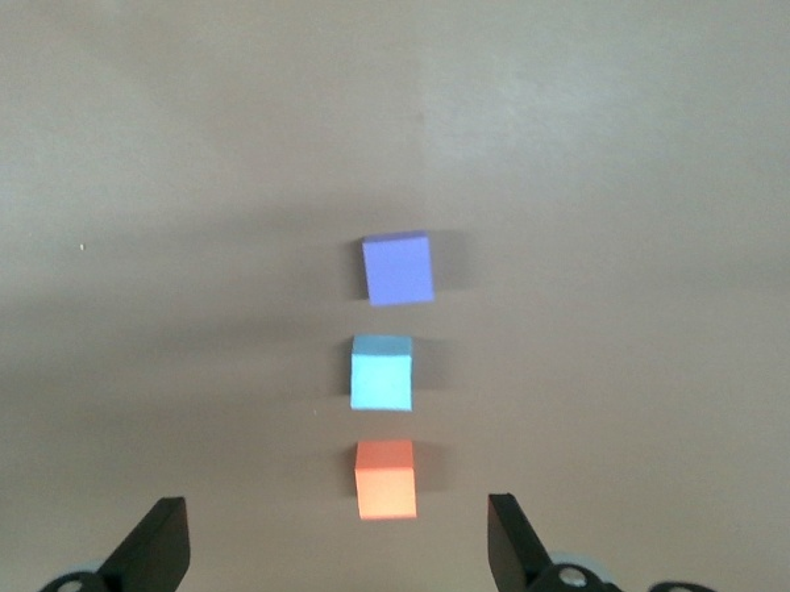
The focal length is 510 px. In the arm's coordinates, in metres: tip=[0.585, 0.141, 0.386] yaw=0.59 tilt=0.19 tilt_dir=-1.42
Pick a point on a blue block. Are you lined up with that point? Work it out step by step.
Blue block: pixel (399, 276)
Spot straight below the gripper: (385, 281)
Error right in the picture ≈ 0.014 m
Error up in the picture ≈ 0.005 m
Picture right, in the arm's axes = (cos(yaw), sin(yaw)) = (cos(0.59), sin(0.59)) = (0.831, 0.556)
Picture up, in the arm's axes = (-sin(yaw), cos(yaw)) = (-0.556, 0.831)
Move = error right × picture right + error up × picture up = 0.014 × (0.831, 0.556) + 0.005 × (-0.556, 0.831) = (0.009, 0.012) m
New position = tip + move = (0.585, 0.141) + (0.009, 0.012) = (0.594, 0.153) m
Length of the move = √(0.009² + 0.012²) = 0.015 m
Lined up (within 0.02 m)? 0.015 < 0.02, so yes
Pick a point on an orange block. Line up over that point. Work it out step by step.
Orange block: pixel (385, 472)
Spot straight below the gripper: (385, 281)
Error right in the picture ≈ 0.000 m
Error up in the picture ≈ -0.209 m
Picture right, in the arm's axes = (cos(yaw), sin(yaw)) = (cos(0.59), sin(0.59)) = (0.831, 0.556)
Picture up, in the arm's axes = (-sin(yaw), cos(yaw)) = (-0.556, 0.831)
Move = error right × picture right + error up × picture up = 0.000 × (0.831, 0.556) + (-0.209) × (-0.556, 0.831) = (0.116, -0.174) m
New position = tip + move = (0.585, 0.141) + (0.116, -0.174) = (0.701, -0.033) m
Length of the move = √(0.116² + (-0.174)²) = 0.209 m
Lined up before moving (within 0.02 m)? 0.209 ≥ 0.02, so no
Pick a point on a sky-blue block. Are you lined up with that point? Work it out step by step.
Sky-blue block: pixel (382, 358)
Spot straight below the gripper: (385, 281)
Error right in the picture ≈ -0.002 m
Error up in the picture ≈ -0.077 m
Picture right, in the arm's axes = (cos(yaw), sin(yaw)) = (cos(0.59), sin(0.59)) = (0.831, 0.556)
Picture up, in the arm's axes = (-sin(yaw), cos(yaw)) = (-0.556, 0.831)
Move = error right × picture right + error up × picture up = -0.002 × (0.831, 0.556) + (-0.077) × (-0.556, 0.831) = (0.041, -0.065) m
New position = tip + move = (0.585, 0.141) + (0.041, -0.065) = (0.626, 0.076) m
Length of the move = √(0.041² + (-0.065)²) = 0.077 m
Lined up (within 0.02 m)? 0.077 ≥ 0.02, so no
